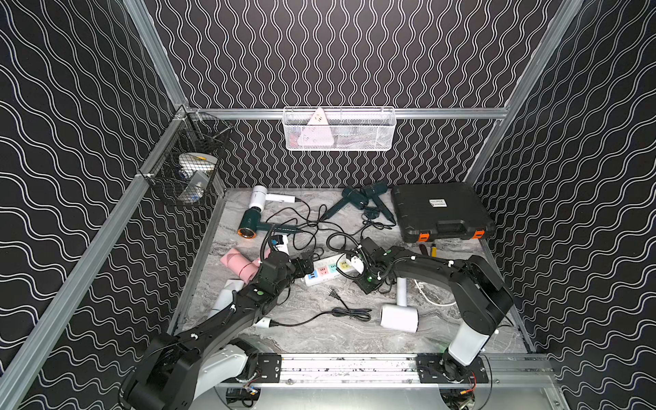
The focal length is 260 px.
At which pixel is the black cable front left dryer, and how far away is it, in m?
(361, 315), 0.853 m
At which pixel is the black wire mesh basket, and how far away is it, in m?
(184, 167), 0.830 m
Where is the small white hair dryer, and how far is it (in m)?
(259, 196), 1.136 m
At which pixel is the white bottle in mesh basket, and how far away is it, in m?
(194, 191), 0.838 m
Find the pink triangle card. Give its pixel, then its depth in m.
(317, 132), 0.885 m
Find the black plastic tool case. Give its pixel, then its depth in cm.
(425, 212), 106.9 cm
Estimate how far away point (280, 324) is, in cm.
84.3
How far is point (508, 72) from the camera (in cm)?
85.8
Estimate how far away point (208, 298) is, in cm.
89.8
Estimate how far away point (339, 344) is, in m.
0.806
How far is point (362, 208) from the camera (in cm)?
113.2
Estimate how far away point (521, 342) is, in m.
0.819
